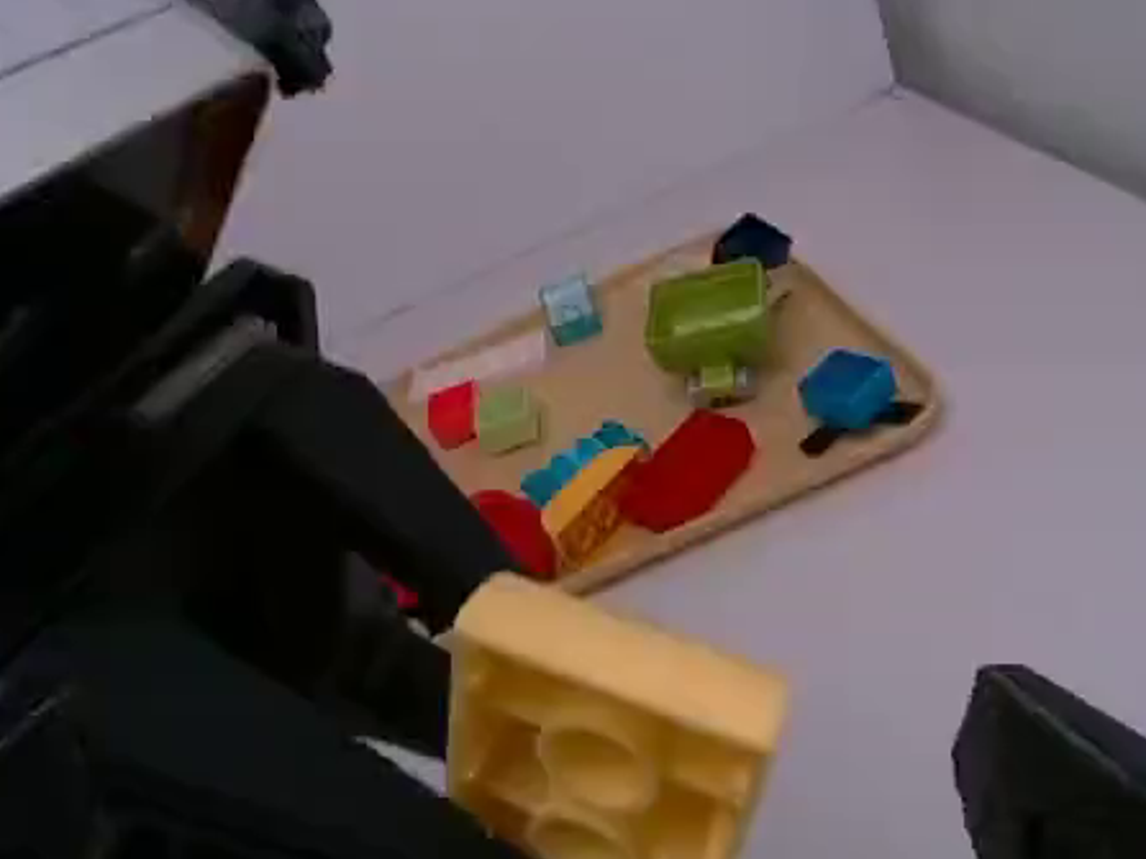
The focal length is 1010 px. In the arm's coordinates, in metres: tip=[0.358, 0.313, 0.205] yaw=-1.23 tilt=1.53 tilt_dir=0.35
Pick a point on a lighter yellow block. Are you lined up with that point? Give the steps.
Lighter yellow block: pixel (614, 742)
Spot straight below the gripper: (567, 792)
Error right in the picture ≈ 0.006 m
Error up in the picture ≈ 0.003 m
Picture right, in the arm's axes = (cos(yaw), sin(yaw)) = (cos(-1.23), sin(-1.23)) = (0.334, -0.942)
Picture up, in the arm's axes = (-sin(yaw), cos(yaw)) = (0.942, 0.334)
Move = error right · picture right + error up · picture up = 0.006 · (0.334, -0.942) + 0.003 · (0.942, 0.334) = (0.005, -0.005) m
Target = tip + move = (0.358, 0.313) + (0.005, -0.005) = (0.363, 0.308) m
Distance to move = √(0.005² + (-0.005)²) = 0.007 m
Lined up (within 0.02 m)? 0.007 < 0.02, so yes
